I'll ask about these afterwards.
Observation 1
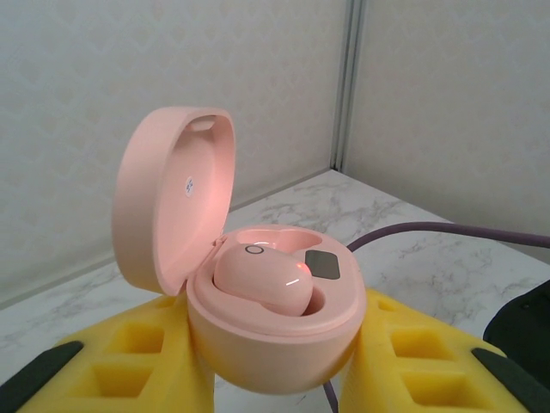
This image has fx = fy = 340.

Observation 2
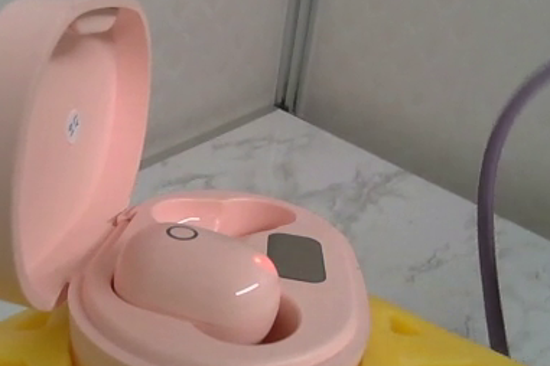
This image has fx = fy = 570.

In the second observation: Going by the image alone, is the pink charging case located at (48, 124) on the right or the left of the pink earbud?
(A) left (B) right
A
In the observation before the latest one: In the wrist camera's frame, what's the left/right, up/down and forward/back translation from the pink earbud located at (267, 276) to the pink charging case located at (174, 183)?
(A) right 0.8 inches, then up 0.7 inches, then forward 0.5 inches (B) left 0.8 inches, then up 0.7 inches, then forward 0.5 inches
B
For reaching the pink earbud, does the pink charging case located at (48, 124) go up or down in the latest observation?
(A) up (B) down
B
